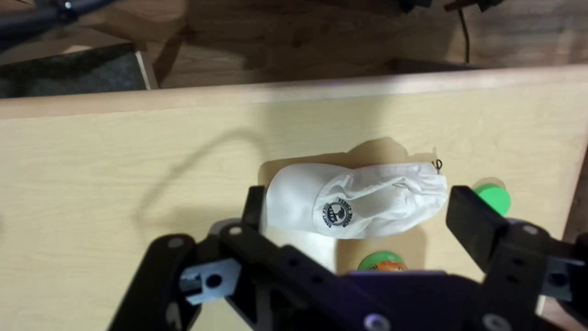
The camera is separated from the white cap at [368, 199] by 513 mm.
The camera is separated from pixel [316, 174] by 524 mm.
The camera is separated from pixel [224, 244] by 110 mm.
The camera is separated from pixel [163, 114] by 500 mm.
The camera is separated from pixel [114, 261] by 582 mm.
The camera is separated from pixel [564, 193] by 601 mm.
